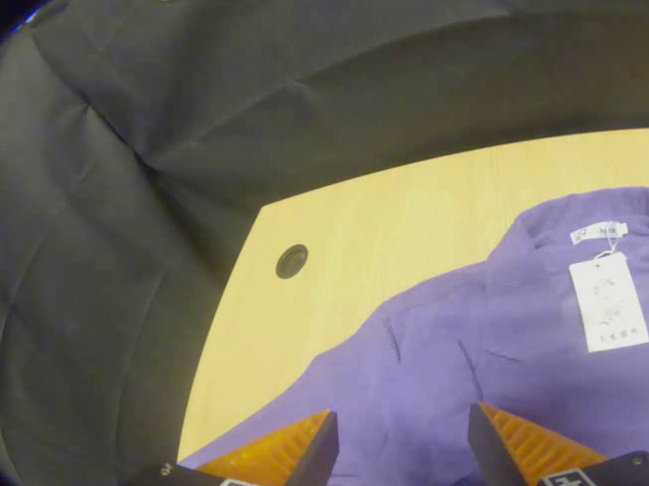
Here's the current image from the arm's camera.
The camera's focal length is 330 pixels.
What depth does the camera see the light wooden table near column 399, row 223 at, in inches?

The light wooden table near column 399, row 223 sits about 15.4 in away.

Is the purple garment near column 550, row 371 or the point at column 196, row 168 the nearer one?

The purple garment near column 550, row 371 is closer to the camera.

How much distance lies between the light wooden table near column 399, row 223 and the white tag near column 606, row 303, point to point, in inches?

They're about 10.3 in apart.

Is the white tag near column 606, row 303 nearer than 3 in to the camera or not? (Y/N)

N

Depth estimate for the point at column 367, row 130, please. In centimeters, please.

44.5 cm from the camera.

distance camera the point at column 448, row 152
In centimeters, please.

The depth is 42.6 cm.

